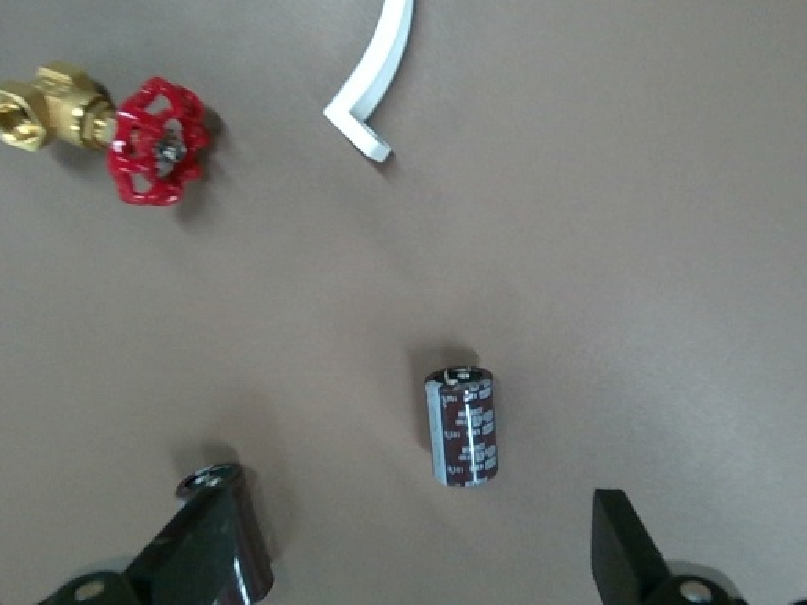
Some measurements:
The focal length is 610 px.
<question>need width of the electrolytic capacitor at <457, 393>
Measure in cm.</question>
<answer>It measures about 2.9 cm.</answer>
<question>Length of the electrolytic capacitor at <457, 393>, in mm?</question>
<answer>close to 51 mm</answer>
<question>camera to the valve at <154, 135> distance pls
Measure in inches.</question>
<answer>That's 8.9 in.</answer>
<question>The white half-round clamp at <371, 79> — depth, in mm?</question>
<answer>242 mm from the camera.</answer>
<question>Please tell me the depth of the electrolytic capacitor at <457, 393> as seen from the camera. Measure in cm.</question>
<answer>25.7 cm, roughly.</answer>
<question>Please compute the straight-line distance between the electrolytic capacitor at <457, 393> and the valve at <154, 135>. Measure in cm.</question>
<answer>Close to 15.6 cm.</answer>
